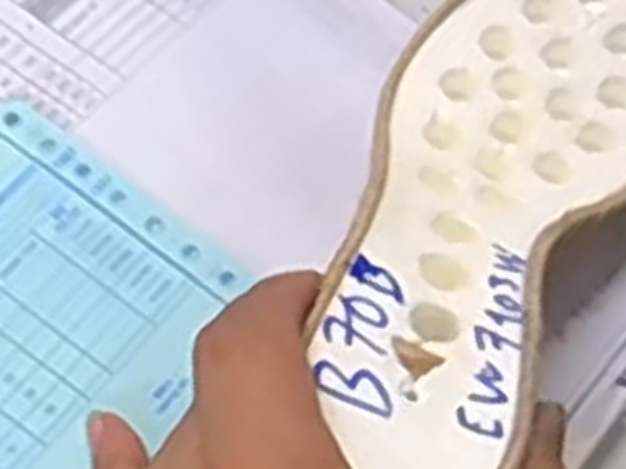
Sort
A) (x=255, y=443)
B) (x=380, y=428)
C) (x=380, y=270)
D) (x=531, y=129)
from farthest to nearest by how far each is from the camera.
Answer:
(x=531, y=129), (x=380, y=270), (x=380, y=428), (x=255, y=443)

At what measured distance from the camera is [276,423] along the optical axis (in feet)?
0.813

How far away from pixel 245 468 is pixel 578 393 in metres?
0.150

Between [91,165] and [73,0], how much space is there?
60 mm

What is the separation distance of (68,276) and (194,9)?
0.099 meters

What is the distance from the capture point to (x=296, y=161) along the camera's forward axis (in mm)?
377

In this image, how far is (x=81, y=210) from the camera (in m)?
0.361

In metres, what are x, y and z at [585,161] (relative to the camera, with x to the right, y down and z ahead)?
(0.080, -0.022, 0.375)

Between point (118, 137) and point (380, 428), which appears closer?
point (380, 428)

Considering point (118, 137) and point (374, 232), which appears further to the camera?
point (118, 137)

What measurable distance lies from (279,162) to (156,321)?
61 mm

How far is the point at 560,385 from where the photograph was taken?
366 millimetres

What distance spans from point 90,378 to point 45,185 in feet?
0.186

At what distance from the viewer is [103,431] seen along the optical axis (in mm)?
328

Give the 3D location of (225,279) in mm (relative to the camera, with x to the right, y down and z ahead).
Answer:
(-24, 12, 356)

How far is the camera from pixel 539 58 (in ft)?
1.286

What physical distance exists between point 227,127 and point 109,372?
0.082 metres

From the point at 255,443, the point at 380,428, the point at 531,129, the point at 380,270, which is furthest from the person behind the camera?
the point at 531,129

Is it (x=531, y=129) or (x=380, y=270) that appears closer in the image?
(x=380, y=270)

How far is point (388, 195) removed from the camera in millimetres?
335

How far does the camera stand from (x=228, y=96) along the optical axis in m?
0.387

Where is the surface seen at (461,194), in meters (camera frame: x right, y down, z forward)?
(0.040, -0.011, 0.350)

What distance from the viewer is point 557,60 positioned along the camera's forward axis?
1.296 feet
